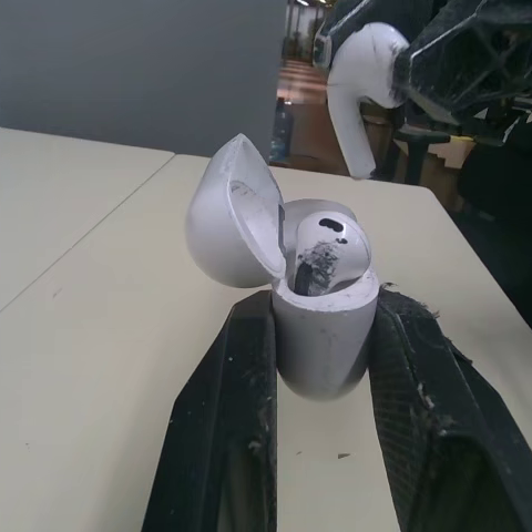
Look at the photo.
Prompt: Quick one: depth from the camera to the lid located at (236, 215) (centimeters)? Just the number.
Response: 7.5

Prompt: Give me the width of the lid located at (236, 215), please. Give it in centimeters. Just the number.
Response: 1.9

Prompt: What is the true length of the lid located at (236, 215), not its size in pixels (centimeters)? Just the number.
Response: 3.0

